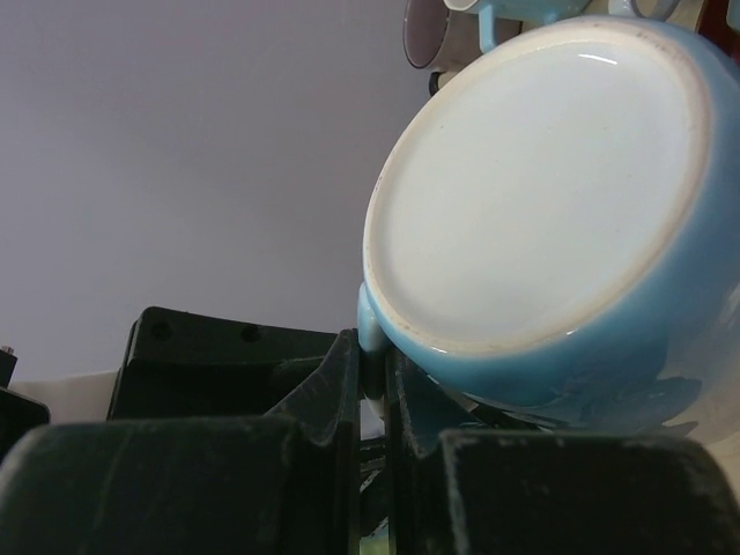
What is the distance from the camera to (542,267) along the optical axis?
7.5cm

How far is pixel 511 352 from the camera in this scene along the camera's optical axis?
0.245 ft

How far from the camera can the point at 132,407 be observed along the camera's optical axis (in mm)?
162

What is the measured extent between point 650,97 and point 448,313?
0.161 ft

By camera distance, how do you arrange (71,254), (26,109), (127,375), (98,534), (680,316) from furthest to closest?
(71,254) > (26,109) > (127,375) > (680,316) > (98,534)

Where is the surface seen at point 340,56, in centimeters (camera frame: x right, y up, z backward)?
(-4.7, 28.0, -55.4)

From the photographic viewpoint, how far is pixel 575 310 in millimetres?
71

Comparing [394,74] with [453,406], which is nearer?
[453,406]

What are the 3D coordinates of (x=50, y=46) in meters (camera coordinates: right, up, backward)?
(-0.331, 0.239, -0.452)

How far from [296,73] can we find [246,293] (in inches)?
11.59

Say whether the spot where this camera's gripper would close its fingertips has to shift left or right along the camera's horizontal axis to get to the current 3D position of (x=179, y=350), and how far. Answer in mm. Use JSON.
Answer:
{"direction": "left", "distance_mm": 72}

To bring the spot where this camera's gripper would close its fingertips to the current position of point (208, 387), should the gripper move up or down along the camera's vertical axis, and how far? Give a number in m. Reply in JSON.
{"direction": "down", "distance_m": 0.022}

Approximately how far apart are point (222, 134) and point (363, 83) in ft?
0.614

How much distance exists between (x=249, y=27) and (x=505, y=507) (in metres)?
0.586

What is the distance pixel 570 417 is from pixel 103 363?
2.153ft

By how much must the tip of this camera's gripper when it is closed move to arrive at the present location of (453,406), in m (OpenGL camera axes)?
(0.016, -0.005, 0.063)

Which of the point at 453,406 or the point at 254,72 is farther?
the point at 254,72

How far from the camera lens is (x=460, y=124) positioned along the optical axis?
0.096 metres

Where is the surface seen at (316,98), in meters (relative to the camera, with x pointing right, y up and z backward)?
(-0.078, 0.231, -0.563)

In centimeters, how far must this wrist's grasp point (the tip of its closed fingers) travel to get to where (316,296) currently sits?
53.9

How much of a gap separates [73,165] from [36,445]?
0.582 metres

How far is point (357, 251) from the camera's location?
2.209ft

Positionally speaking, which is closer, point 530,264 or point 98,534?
point 98,534

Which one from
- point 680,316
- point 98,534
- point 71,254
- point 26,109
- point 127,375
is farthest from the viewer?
point 71,254

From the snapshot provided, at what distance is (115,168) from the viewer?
1.692 ft

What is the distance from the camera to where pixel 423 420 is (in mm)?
77

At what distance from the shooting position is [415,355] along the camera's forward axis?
0.091 meters
